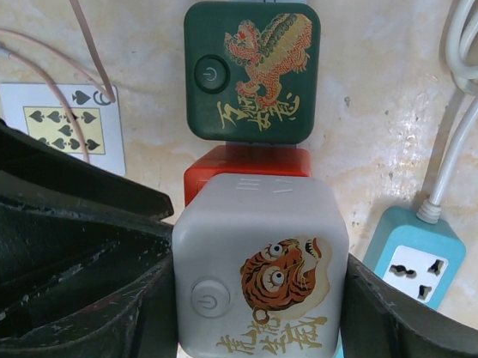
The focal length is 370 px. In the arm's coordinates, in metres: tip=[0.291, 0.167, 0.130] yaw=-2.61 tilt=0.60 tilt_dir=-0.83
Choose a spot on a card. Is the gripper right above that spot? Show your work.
Card: at (64, 123)
Going straight down, the gripper lands at: (262, 257)
Gap right in the picture ≈ -0.161 m
Gap up in the picture ≈ 0.045 m
Picture right, in the arm's axes = (cos(yaw), sin(yaw)) = (cos(-2.61), sin(-2.61)) = (-0.862, -0.507)
Picture up, in the arm's axes = (-sin(yaw), cos(yaw)) = (0.507, -0.862)
Move = gap right × picture right + gap up × picture up = -0.161 × (-0.862, -0.507) + 0.045 × (0.507, -0.862) = (0.162, 0.043) m
Goal = tip + move = (0.291, 0.167) + (0.162, 0.043) = (0.453, 0.210) m
Distance to move = √(0.162² + 0.043²) = 0.168 m
Lined up (within 0.02 m)? 0.168 ≥ 0.02, so no
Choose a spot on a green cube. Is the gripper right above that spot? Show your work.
Green cube: at (251, 71)
Going straight down, the gripper lands at: (262, 257)
Gap right in the picture ≈ -0.009 m
Gap up in the picture ≈ 0.072 m
Picture right, in the arm's axes = (cos(yaw), sin(yaw)) = (cos(-2.61), sin(-2.61)) = (-0.862, -0.507)
Picture up, in the arm's axes = (-sin(yaw), cos(yaw)) = (0.507, -0.862)
Move = gap right × picture right + gap up × picture up = -0.009 × (-0.862, -0.507) + 0.072 × (0.507, -0.862) = (0.044, -0.058) m
Goal = tip + move = (0.291, 0.167) + (0.044, -0.058) = (0.335, 0.109) m
Distance to move = √(0.044² + (-0.058)²) = 0.073 m
Lined up (within 0.02 m)? 0.073 ≥ 0.02, so no
